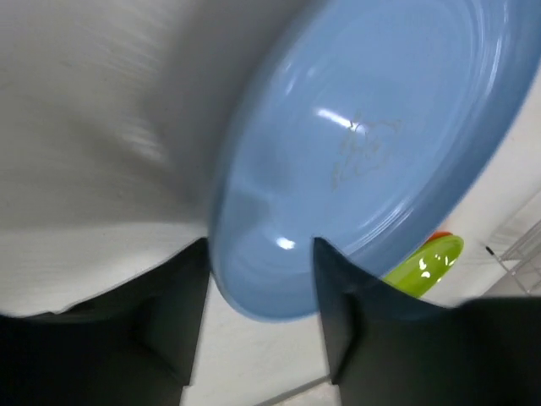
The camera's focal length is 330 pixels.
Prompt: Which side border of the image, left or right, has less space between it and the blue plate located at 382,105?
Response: right

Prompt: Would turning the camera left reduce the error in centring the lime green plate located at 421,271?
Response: no

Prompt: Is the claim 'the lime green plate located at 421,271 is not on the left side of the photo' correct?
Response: yes

